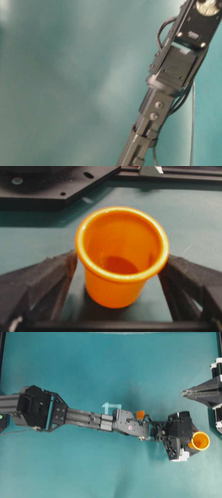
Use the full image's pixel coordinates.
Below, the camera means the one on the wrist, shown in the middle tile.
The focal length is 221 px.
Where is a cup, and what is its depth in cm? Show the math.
Pixel: (121, 255)
Opposite edges: (86, 287), (147, 215)
Apparent size = sqrt((147 - 86)^2 + (287 - 215)^2) = 94 px
Actual size ≈ 7.0 cm
Depth = focal length * actual size / apparent size = 221 * 7.0 / 94 = 16.5 cm
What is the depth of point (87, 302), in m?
0.175
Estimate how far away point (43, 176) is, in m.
0.221
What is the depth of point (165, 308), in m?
0.178
